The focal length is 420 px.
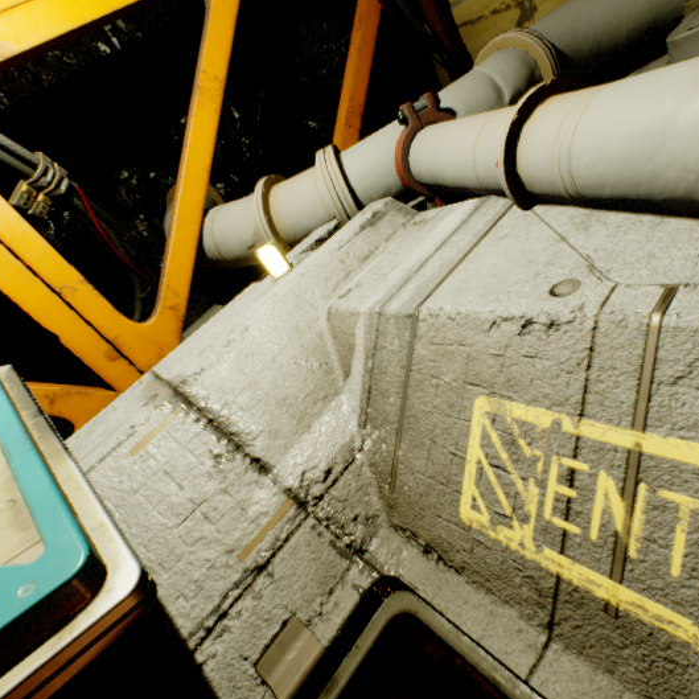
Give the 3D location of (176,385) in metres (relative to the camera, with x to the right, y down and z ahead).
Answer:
(-0.77, 0.16, 1.94)

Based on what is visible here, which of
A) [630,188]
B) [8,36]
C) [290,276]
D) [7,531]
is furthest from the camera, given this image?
[8,36]

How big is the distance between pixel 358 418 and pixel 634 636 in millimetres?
1102

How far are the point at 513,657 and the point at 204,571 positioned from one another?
105cm

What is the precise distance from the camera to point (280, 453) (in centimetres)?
172

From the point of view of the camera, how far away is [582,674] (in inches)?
36.3

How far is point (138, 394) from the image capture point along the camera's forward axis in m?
2.17

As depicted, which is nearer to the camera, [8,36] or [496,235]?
[496,235]

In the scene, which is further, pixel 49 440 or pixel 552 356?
pixel 49 440

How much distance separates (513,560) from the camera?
1.10 metres

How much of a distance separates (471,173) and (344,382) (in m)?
1.10

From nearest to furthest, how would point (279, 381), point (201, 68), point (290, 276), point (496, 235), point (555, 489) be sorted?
1. point (555, 489)
2. point (496, 235)
3. point (279, 381)
4. point (290, 276)
5. point (201, 68)

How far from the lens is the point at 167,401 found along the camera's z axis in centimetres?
189

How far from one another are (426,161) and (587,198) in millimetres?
1207

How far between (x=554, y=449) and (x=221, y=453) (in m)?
1.27

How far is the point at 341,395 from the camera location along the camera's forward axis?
1834 millimetres

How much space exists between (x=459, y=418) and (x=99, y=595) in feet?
3.60

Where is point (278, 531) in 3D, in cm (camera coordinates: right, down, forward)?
(-26, 67, 156)

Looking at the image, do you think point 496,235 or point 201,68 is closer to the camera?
point 496,235

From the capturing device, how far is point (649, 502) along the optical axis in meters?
0.86

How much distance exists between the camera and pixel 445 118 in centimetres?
254

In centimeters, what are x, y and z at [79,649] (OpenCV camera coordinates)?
(-66, 74, 107)

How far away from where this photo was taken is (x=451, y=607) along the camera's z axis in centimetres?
120
